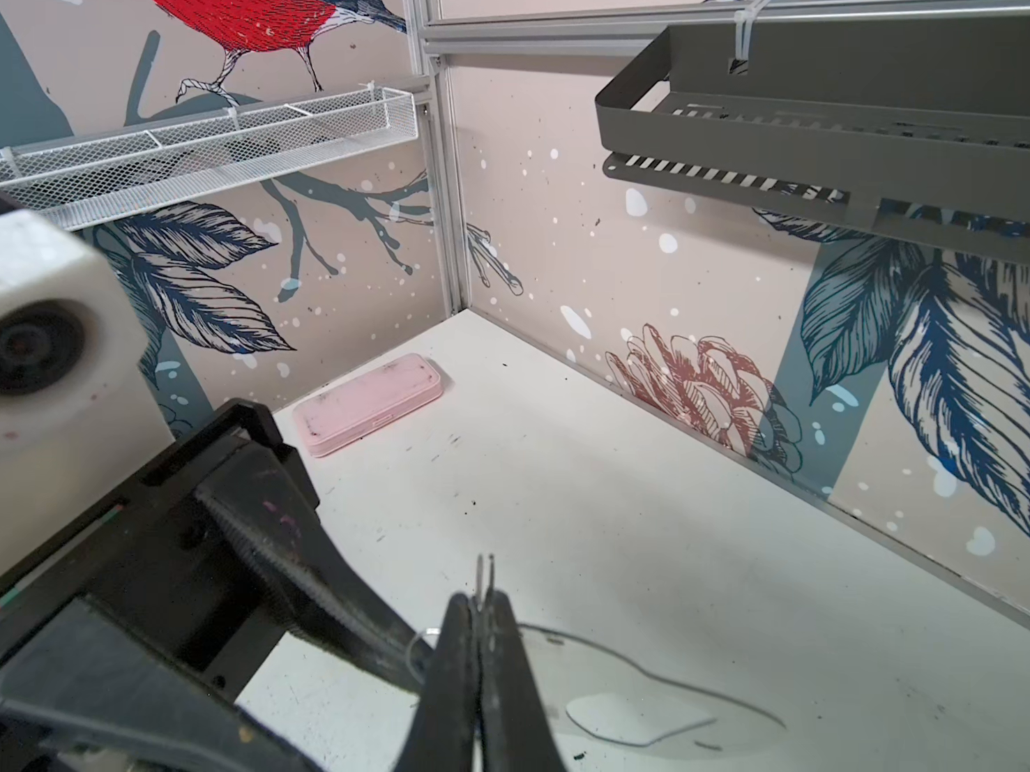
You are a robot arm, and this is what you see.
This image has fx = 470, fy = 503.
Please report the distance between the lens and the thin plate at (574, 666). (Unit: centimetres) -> 40.5 centimetres
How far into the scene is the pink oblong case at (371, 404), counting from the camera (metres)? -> 0.655 metres
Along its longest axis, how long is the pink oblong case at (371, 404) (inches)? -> 8.2 inches
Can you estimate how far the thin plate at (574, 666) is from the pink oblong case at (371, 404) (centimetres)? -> 38.7 centimetres
